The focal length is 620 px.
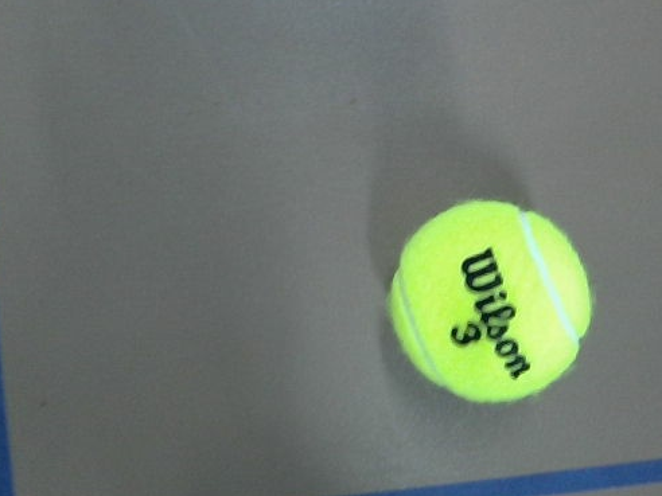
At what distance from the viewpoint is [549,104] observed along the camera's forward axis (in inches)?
9.97

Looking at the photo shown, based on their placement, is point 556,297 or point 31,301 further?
point 31,301

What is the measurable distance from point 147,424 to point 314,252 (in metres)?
0.100

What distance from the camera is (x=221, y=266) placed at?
25.7cm

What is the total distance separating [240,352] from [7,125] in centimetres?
13.3

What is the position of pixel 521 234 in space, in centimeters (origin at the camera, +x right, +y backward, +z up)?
(6.2, -20.1, 0.4)

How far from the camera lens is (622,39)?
25.1 cm

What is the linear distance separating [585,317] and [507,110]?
9.3 cm

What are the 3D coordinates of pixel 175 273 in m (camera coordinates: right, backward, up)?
(-0.064, -0.257, -0.011)

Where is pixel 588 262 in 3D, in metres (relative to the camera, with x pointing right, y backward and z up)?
(0.108, -0.260, -0.006)

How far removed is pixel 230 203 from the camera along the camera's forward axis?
0.836 feet

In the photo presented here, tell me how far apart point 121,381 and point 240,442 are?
0.056 metres

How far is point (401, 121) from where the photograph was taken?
0.253 m

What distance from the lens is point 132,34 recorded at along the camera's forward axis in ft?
0.811

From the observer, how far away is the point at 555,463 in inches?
10.57

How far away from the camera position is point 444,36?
0.250m

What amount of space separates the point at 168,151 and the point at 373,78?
0.089m

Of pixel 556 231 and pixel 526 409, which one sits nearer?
pixel 556 231

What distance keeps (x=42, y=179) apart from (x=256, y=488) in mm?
156

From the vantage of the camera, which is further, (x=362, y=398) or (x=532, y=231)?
(x=362, y=398)

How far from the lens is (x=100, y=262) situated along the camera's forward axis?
0.256 meters
